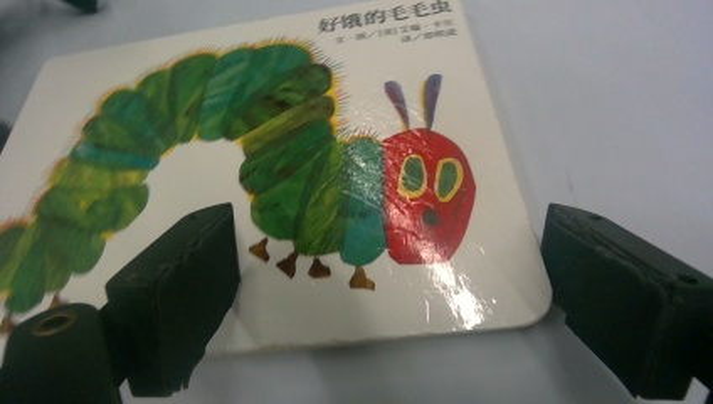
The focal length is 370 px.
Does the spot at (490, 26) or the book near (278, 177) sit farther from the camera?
the spot at (490, 26)

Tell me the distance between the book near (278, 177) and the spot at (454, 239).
2.1 inches

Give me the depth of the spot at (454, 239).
3.7 inches

